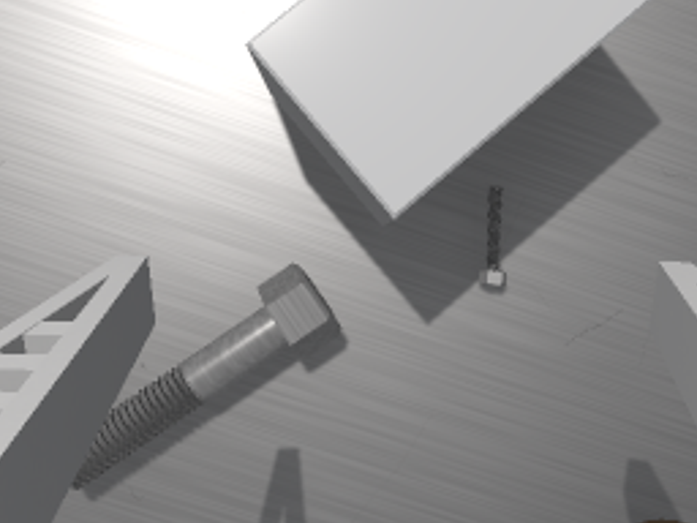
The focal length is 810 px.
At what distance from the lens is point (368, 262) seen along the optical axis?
214 mm

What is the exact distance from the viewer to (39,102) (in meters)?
0.213

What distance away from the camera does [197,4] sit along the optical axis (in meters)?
0.212

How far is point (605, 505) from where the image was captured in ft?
0.707
